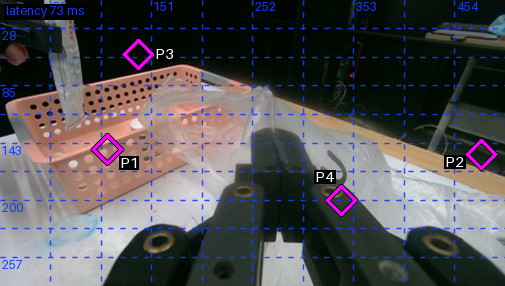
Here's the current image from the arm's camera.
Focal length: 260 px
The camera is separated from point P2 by 155.6 cm.
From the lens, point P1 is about 28.2 cm away.
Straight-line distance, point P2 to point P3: 196.9 cm.
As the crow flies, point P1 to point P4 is 28.1 cm.
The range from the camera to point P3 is 105.2 cm.
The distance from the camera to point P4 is 6.6 cm.
